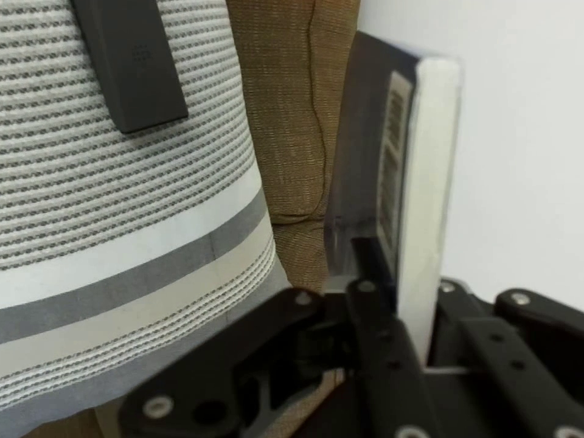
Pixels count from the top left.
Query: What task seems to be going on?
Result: The gripper seems to be picking up or moving a thin, box-like or book-like object.
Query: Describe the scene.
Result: A black gripper with visible screws holds a thin, dark-sided object with a pale edge and a barcode-like label. To the left is a grey, white and cream striped fabric item with a black rectangular object on it. Brown woven fabric lies behind, and a plain white surface fills the right side.
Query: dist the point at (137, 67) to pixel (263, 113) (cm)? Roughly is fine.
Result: approximately 30 cm
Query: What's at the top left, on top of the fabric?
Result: It's a black, elongated rectangular object with a faint logo on it.
